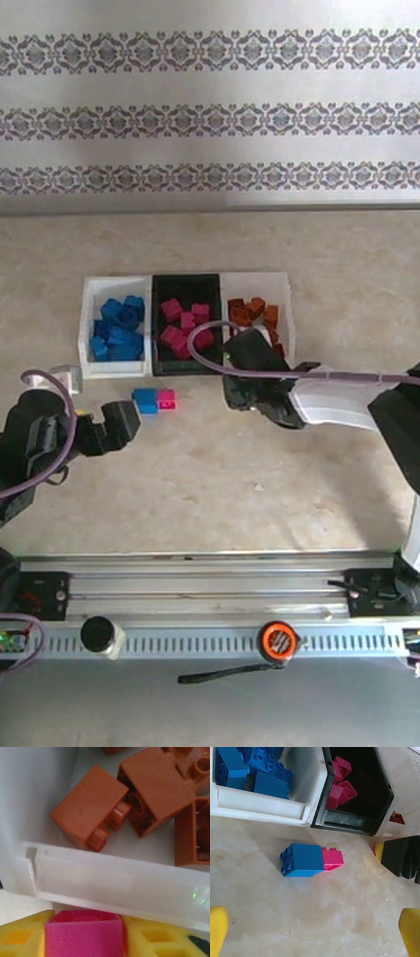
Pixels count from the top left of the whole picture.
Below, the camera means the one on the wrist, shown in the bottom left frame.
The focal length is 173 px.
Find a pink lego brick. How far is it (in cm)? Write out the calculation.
Pixel: (84, 933)
Edges: (46, 933), (123, 933)
Apparent size = 123 - 46 = 77 px
True size: about 3.1 cm
Distance from the camera = focal length * true size / apparent size = 173 * 3.1 / 77 = 7.0 cm
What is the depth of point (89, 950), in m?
0.067
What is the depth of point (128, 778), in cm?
7.5
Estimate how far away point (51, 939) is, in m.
0.068
